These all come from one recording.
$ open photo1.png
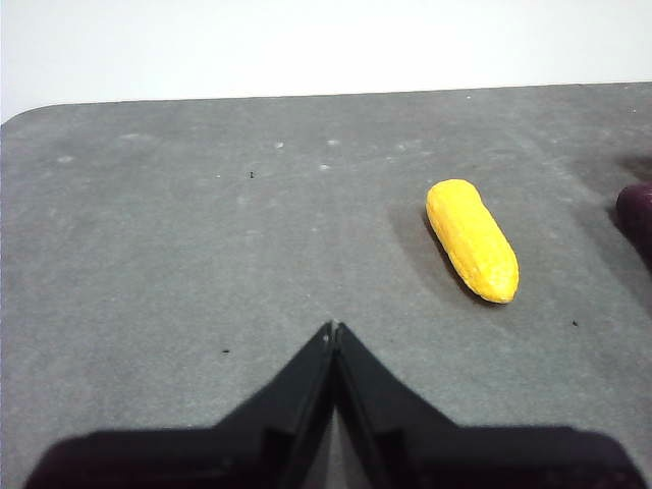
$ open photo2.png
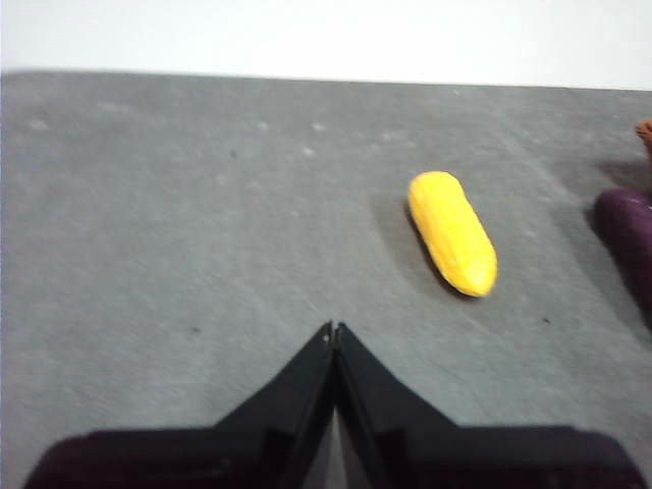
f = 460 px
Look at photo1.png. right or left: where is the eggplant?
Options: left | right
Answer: right
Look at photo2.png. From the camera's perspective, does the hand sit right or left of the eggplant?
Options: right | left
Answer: left
